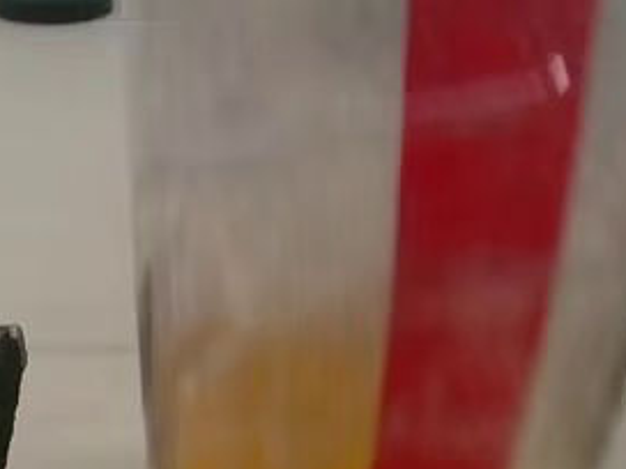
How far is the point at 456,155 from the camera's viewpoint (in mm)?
66

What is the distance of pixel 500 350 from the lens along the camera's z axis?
0.253ft

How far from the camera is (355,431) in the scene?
3.02 inches

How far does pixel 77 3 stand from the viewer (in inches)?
16.50

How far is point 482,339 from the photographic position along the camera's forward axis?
76 millimetres
